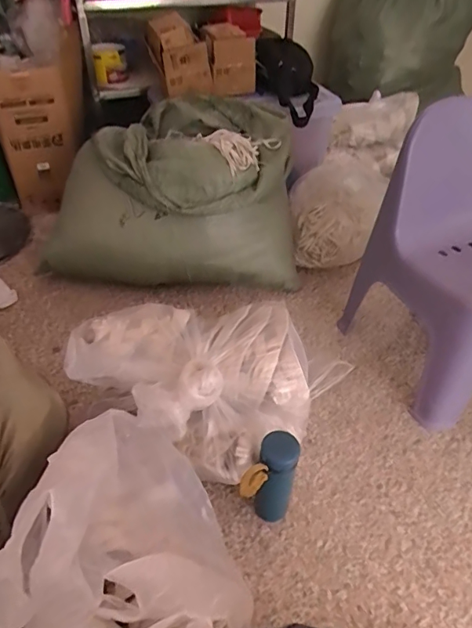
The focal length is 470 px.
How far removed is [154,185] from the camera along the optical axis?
1.130 metres

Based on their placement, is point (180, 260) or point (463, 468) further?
point (180, 260)

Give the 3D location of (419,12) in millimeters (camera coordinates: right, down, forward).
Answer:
(670, -1102, 1723)

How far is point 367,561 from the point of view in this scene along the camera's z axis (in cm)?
84.5

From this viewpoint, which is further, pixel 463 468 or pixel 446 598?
pixel 463 468

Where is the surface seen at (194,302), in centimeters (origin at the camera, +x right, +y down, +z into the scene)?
(-11.5, -3.2, 131.9)

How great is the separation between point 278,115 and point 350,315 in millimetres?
593

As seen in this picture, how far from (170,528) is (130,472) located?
0.452ft

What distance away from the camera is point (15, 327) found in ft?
4.153

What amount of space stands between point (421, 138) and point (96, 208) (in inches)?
31.41

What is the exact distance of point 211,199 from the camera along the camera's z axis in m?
1.157

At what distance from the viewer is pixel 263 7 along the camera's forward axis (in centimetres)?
157.1

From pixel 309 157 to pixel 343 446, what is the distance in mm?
904

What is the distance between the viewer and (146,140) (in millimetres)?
1192

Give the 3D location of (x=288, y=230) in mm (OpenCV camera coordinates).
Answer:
(146, -234, 1326)

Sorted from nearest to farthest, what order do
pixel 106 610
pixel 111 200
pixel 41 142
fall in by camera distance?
pixel 106 610 < pixel 111 200 < pixel 41 142

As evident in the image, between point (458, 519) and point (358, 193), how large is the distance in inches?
35.14

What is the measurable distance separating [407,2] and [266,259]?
1.164 meters

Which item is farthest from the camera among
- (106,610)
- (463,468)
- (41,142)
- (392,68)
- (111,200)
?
(392,68)

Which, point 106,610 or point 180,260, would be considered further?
point 180,260

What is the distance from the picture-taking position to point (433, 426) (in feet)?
3.398

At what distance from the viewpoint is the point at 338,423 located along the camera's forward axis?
105.3 cm

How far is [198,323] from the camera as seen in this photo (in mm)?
942
